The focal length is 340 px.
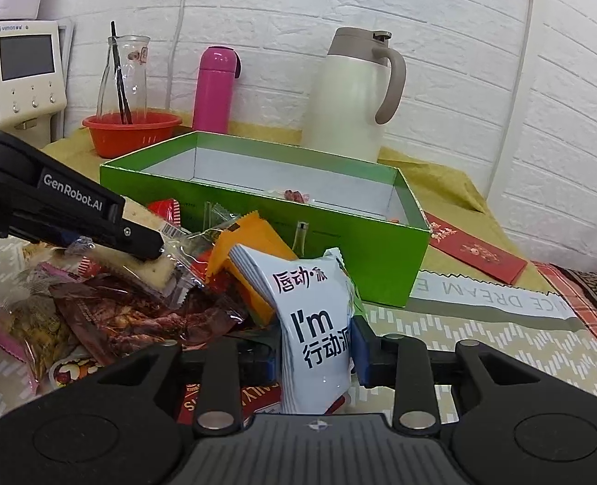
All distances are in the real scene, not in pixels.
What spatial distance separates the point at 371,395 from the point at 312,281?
99mm

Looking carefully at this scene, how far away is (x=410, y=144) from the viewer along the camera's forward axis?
60.6cm

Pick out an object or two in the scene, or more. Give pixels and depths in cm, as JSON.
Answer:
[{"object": "red envelope", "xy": [475, 250], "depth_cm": 39.5}, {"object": "counter", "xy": [517, 340], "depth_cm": 24.2}, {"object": "white pouch", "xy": [313, 310], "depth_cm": 12.1}, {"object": "green box", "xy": [379, 255], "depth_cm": 25.3}]

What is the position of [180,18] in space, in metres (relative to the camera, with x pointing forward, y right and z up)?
(0.544, -0.242, 0.439)

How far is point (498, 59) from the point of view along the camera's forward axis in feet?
1.655

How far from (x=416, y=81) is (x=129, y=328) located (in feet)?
1.966

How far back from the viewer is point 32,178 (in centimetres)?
10.3

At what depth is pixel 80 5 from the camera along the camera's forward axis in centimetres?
53.1

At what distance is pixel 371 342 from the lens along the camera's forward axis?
0.104 metres

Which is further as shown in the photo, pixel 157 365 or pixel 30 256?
pixel 30 256

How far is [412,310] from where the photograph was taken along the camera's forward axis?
0.268m

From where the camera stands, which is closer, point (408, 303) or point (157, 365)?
point (157, 365)

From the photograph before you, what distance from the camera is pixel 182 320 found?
186 millimetres

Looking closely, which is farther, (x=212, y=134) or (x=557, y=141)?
(x=557, y=141)

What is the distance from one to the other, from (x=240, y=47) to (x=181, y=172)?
0.307 m

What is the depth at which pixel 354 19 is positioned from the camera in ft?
1.700

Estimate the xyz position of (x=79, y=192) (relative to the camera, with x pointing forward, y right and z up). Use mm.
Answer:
(124, -94, 21)

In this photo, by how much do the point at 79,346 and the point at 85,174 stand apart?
35.7 centimetres
